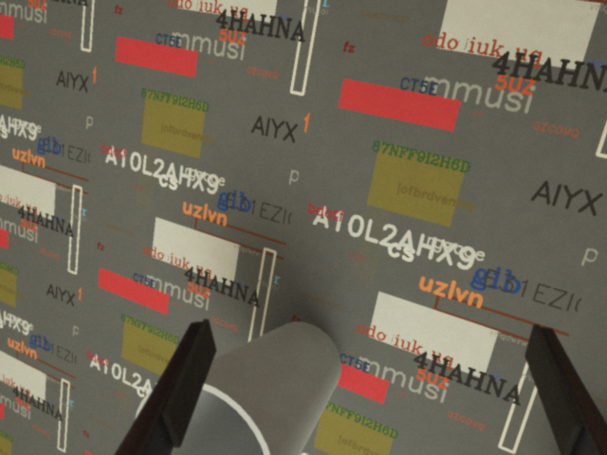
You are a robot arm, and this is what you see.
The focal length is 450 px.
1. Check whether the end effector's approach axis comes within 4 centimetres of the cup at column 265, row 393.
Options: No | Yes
No
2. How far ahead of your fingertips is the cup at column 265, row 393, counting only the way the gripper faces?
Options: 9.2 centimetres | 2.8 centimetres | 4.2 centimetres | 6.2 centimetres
4.2 centimetres
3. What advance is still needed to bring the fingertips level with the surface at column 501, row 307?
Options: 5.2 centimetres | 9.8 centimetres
9.8 centimetres
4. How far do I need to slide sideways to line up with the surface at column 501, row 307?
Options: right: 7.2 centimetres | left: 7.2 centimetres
right: 7.2 centimetres
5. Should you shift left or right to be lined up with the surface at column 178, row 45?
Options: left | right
left
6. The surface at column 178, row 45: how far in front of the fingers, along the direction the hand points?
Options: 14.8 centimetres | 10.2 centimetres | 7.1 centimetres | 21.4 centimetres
21.4 centimetres
